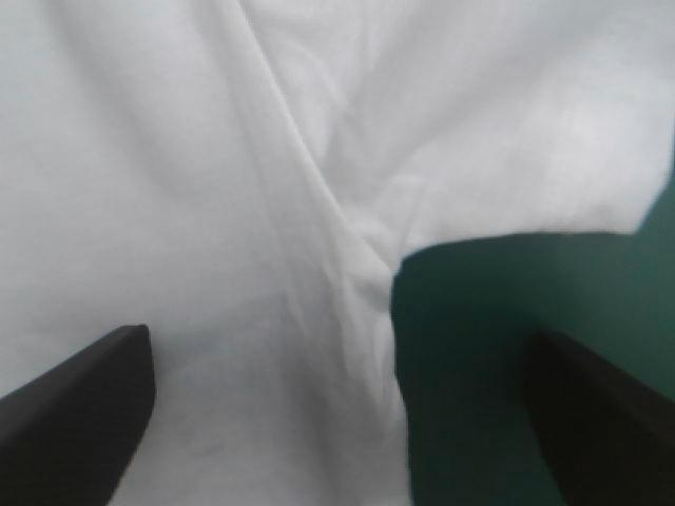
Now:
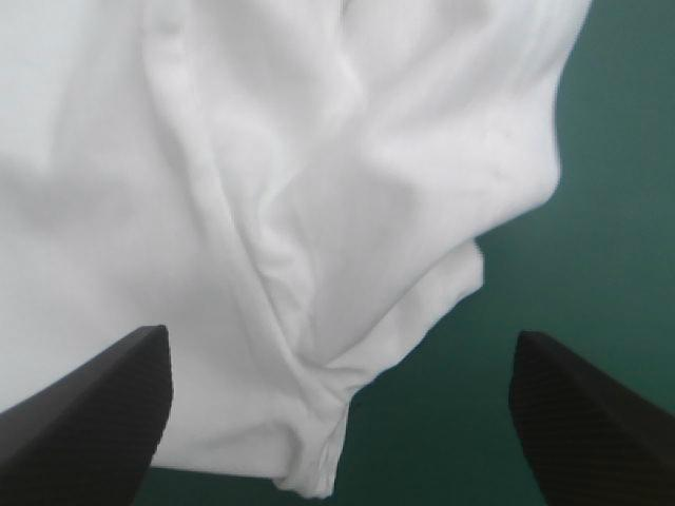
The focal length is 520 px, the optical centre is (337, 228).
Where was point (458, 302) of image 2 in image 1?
out of view
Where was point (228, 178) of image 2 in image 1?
out of view
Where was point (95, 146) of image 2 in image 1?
out of view
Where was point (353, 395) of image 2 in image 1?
out of view
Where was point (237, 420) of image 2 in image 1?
out of view
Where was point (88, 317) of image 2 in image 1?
out of view
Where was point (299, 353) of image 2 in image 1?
out of view
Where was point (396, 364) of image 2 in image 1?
out of view
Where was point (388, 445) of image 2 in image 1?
out of view
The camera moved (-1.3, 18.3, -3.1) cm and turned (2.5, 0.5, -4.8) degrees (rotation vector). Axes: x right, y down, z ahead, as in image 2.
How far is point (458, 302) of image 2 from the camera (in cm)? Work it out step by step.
Same point in image 1: out of view, so can't triangulate
Depth ≈ 19.0 cm
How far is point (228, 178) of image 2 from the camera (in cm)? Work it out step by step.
Same point in image 1: out of view, so can't triangulate
Depth ≈ 18.4 cm
